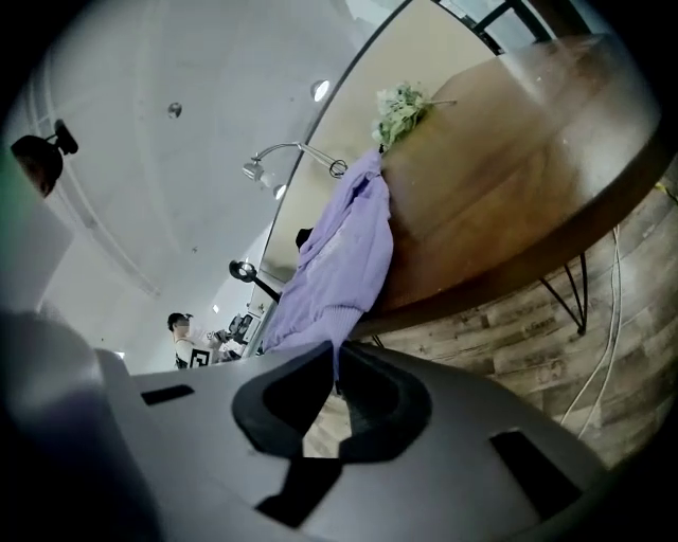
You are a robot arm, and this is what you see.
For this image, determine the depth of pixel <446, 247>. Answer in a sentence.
I'd estimate 84 mm.
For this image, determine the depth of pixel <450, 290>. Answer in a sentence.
I'd estimate 72 mm.
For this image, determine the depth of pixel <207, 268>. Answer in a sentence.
I'd estimate 3444 mm.
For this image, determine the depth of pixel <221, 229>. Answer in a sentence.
I'd estimate 3545 mm.
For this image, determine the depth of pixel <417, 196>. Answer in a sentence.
I'd estimate 146 mm.
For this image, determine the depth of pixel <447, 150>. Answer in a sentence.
I'd estimate 126 mm.
